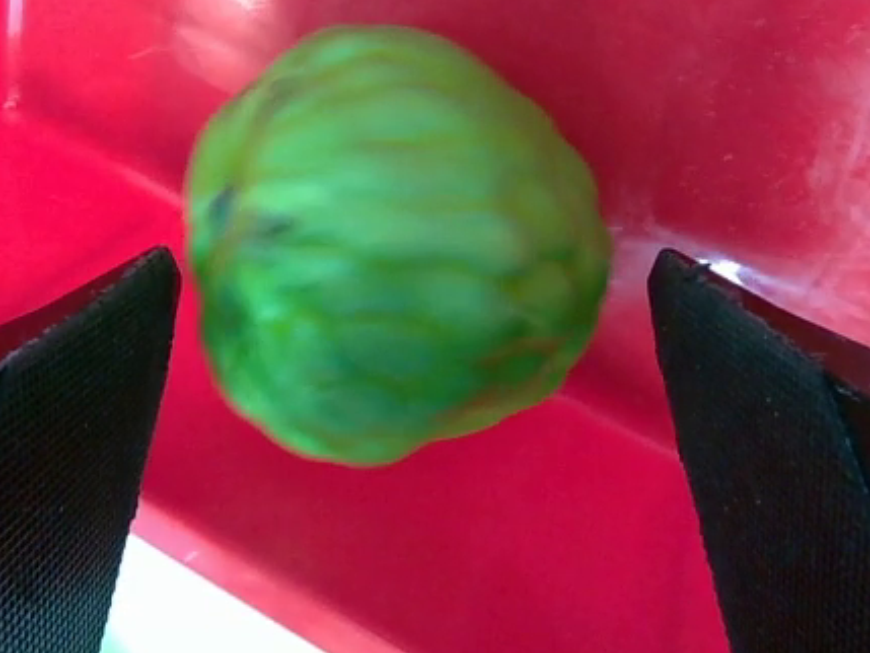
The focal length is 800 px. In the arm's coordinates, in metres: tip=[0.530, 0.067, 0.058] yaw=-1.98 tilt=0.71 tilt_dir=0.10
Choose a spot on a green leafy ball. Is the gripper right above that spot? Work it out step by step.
Green leafy ball: at (394, 242)
Spot straight below the gripper: (406, 305)
Gap right in the image ≈ 0.009 m
Gap up in the image ≈ 0.021 m
Image right, in the arm's axes = (cos(yaw), sin(yaw)) = (cos(-1.98), sin(-1.98)) = (-0.398, -0.917)
Image up, in the arm's axes = (-sin(yaw), cos(yaw)) = (0.917, -0.398)
Move = gap right × image right + gap up × image up = 0.009 × (-0.398, -0.917) + 0.021 × (0.917, -0.398) = (0.016, -0.017) m
Goal = tip + move = (0.530, 0.067) + (0.016, -0.017) = (0.546, 0.050) m
Distance to move = √(0.016² + (-0.017)²) = 0.023 m
Lined up (within 0.02 m)? 0.023 ≥ 0.02, so no
